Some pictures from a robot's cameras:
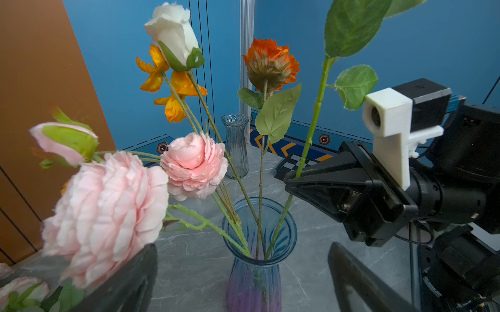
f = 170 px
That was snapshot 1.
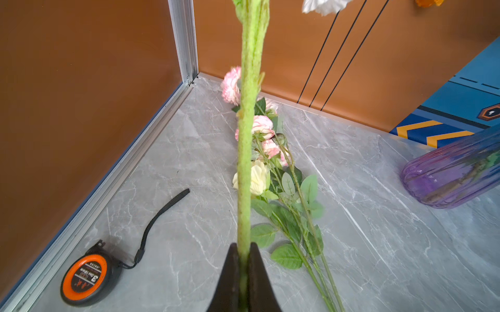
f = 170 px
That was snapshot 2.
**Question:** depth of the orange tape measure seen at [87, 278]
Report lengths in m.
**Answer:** About 0.214 m.

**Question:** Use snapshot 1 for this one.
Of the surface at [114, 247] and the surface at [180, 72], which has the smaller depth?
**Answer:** The surface at [114, 247] is the nearer one.

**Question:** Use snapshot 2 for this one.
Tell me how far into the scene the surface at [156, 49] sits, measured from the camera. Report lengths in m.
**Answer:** Looks like 0.401 m.

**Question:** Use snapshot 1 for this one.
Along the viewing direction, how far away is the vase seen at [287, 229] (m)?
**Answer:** Close to 0.247 m.

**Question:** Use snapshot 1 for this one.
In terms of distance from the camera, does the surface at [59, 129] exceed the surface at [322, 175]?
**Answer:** nope

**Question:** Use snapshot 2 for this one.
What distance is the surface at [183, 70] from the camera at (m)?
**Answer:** Roughly 0.521 m from the viewpoint.

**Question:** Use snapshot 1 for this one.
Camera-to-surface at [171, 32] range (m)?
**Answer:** It's about 0.181 m away.

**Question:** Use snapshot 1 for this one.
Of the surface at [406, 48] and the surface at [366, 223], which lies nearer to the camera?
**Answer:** The surface at [366, 223] is closer.

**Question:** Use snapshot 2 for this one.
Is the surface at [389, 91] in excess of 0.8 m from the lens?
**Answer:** nope

